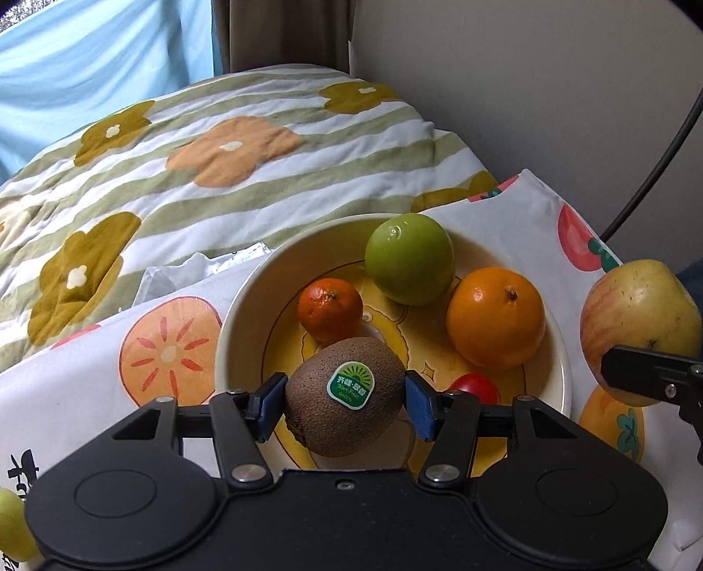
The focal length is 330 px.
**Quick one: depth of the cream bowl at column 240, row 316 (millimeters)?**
roughly 167 millimeters

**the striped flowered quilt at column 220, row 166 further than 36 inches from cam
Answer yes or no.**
no

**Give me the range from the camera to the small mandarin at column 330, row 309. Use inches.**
roughly 6.8 inches

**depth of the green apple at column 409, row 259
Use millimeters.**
roughly 178 millimeters

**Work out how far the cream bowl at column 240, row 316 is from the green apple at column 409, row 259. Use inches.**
roughly 3.8 inches

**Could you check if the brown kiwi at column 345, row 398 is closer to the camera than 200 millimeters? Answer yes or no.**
yes

